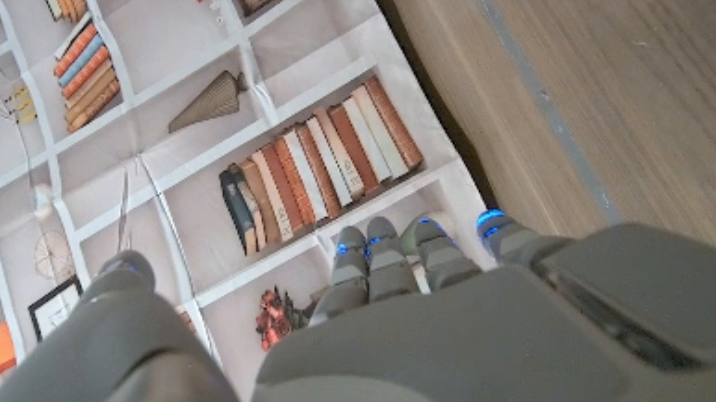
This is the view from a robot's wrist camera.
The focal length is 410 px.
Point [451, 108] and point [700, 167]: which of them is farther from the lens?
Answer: Point [451, 108]
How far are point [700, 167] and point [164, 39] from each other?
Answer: 0.643 m
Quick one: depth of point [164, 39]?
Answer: 0.607 m
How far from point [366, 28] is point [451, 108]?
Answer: 0.149 m
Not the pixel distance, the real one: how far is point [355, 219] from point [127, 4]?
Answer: 0.497 m
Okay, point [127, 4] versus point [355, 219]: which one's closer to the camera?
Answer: Point [355, 219]
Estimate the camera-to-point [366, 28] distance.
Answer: 0.552 m
